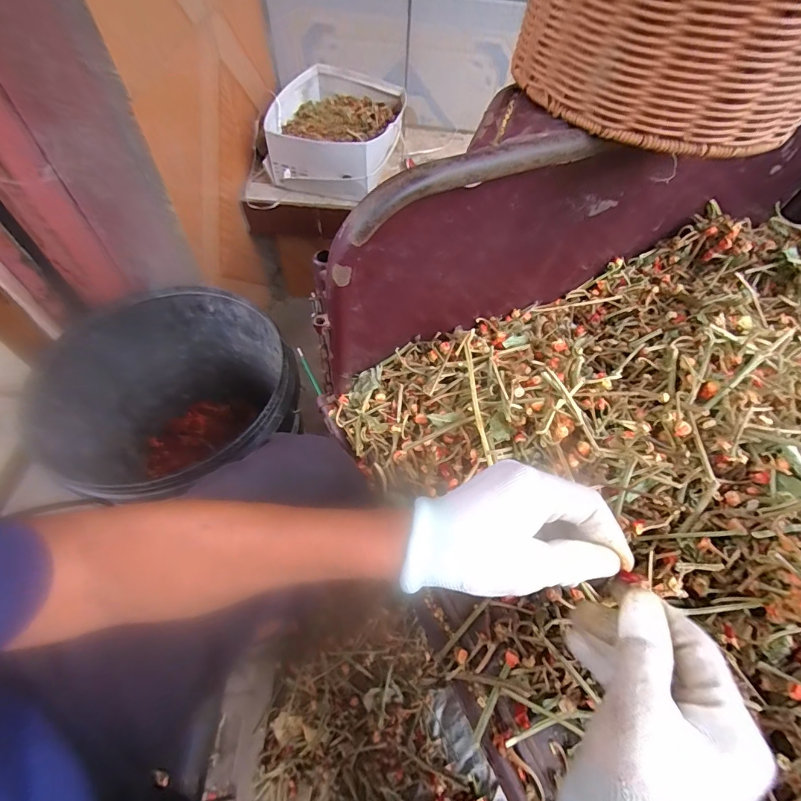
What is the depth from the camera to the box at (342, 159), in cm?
87.5
